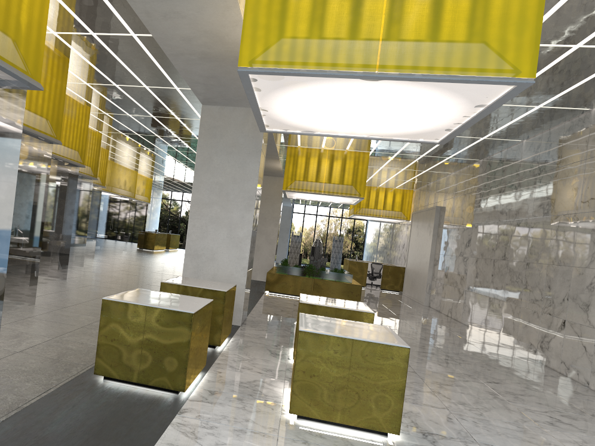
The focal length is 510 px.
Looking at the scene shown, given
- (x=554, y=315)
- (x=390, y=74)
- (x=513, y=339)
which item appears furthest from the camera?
(x=513, y=339)

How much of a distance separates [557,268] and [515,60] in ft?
29.9

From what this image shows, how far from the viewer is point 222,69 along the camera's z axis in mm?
9855

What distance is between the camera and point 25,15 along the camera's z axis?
580 cm

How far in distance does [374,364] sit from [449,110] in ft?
11.2

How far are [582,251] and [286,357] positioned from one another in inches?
280

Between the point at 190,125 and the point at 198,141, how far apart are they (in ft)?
18.2

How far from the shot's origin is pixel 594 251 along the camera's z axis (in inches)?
486

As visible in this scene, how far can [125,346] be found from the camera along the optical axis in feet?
21.2

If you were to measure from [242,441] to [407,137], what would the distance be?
18.8 feet

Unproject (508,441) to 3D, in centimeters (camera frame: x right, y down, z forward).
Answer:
(261, 281, 731)

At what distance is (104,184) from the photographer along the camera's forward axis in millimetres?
25773

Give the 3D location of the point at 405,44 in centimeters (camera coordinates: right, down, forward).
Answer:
(112, -193, 598)

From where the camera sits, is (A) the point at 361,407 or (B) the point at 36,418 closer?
(B) the point at 36,418

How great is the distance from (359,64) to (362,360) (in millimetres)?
3442

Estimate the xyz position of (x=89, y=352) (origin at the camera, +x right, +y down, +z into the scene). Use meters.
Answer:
(-3.35, 2.13, 7.81)

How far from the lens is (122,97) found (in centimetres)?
1458

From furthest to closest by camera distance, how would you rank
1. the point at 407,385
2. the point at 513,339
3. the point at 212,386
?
the point at 513,339
the point at 407,385
the point at 212,386

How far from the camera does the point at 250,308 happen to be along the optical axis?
15675 mm

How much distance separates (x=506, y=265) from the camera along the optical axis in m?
16.8

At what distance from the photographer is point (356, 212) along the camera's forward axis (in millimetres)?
31340

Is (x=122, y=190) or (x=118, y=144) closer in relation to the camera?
(x=118, y=144)

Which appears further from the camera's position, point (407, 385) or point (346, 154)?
point (346, 154)
